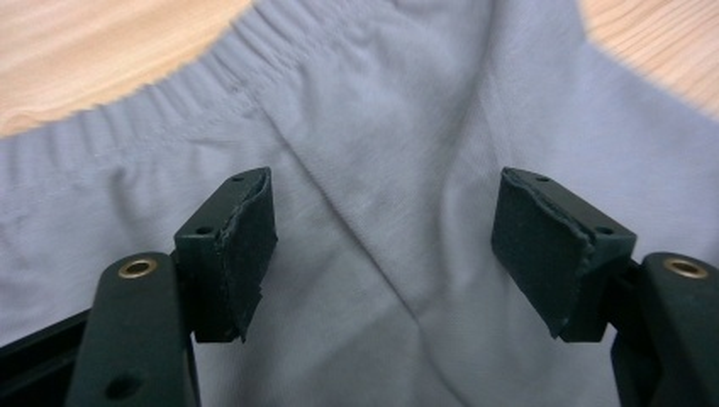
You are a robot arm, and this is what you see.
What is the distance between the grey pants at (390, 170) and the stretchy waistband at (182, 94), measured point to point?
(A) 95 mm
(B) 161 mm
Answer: A
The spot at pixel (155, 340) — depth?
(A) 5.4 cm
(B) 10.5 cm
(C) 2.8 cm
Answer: A
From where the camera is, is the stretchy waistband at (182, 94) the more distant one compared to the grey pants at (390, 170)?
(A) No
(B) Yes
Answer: B
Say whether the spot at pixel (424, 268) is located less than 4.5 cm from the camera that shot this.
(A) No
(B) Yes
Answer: A
